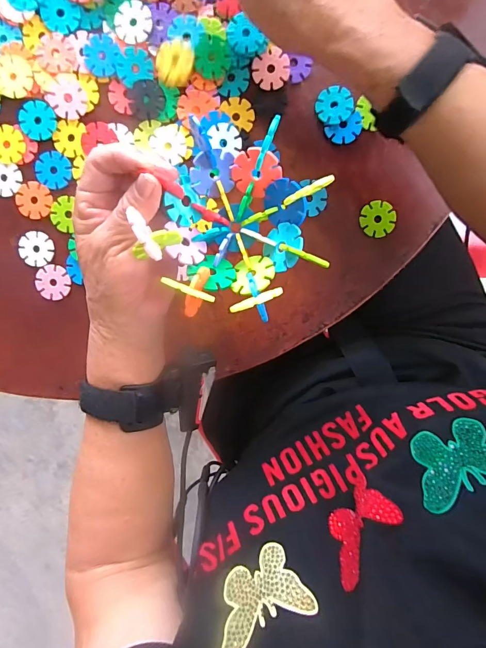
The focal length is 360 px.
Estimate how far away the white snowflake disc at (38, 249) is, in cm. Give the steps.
Opposite edges: (17, 249), (54, 249)
Real size ≈ 3.4 cm
Size in pixels = 54 − 17 = 37 px
Distance from the camera = focal length × real size ÷ size in pixels = 360 × 3.4 ÷ 37 = 33.1 cm
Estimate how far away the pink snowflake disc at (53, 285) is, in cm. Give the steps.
Opposite edges: (53, 264), (53, 301)
Real size ≈ 3.5 cm
Size in pixels = 301 − 264 = 37 px
Distance from the camera = focal length × real size ÷ size in pixels = 360 × 3.5 ÷ 37 = 34.1 cm
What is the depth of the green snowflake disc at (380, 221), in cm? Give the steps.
Opposite edges: (377, 200), (377, 239)
Real size ≈ 3.5 cm
Size in pixels = 239 − 200 = 39 px
Distance from the camera = focal length × real size ÷ size in pixels = 360 × 3.5 ÷ 39 = 32.3 cm
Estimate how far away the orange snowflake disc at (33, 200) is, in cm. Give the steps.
Opposite edges: (33, 181), (33, 220)
Real size ≈ 3.5 cm
Size in pixels = 220 − 181 = 39 px
Distance from the camera = focal length × real size ÷ size in pixels = 360 × 3.5 ÷ 39 = 32.3 cm
